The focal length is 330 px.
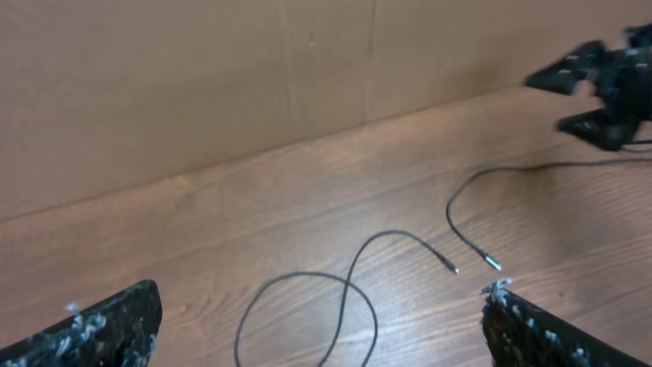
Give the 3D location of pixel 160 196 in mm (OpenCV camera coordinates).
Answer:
(-320, 23, 633)

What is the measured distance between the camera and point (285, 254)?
0.57m

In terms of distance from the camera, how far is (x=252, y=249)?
576 millimetres

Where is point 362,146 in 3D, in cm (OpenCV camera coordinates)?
(7.1, -7.7, 67.8)

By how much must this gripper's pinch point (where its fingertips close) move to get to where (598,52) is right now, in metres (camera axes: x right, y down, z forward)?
(0.315, -0.186, 0.284)

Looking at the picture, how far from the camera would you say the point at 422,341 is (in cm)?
49.6

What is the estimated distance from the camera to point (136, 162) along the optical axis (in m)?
0.60

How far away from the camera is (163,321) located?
0.52 meters

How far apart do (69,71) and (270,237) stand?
1.218 feet

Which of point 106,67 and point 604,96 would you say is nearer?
point 604,96

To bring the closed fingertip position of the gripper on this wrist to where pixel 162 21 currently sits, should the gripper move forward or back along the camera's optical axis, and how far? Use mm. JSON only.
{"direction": "forward", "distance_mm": 315}

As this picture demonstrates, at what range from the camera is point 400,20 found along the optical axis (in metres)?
0.52

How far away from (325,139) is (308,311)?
340 mm

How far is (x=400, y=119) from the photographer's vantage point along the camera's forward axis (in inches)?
27.88

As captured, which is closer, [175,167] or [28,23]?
[28,23]

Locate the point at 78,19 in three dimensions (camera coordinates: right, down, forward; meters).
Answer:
(-0.288, -0.191, 0.381)

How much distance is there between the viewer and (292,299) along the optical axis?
1.744ft

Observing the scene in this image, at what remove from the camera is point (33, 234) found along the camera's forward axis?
0.60 metres

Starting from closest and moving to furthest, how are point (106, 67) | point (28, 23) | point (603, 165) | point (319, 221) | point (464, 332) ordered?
point (28, 23) < point (106, 67) < point (464, 332) < point (319, 221) < point (603, 165)

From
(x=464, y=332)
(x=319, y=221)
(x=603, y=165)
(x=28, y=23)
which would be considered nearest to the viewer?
(x=28, y=23)

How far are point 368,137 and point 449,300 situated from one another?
344 mm

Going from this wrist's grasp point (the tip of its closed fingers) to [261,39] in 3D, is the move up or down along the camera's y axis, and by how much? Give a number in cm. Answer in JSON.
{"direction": "up", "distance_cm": 24.1}

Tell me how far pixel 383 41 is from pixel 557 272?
47.5 centimetres

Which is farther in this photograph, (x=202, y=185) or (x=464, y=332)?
(x=202, y=185)

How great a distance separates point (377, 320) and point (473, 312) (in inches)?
5.91

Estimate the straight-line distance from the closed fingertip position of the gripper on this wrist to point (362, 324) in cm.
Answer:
45.6

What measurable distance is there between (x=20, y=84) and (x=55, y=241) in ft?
1.00
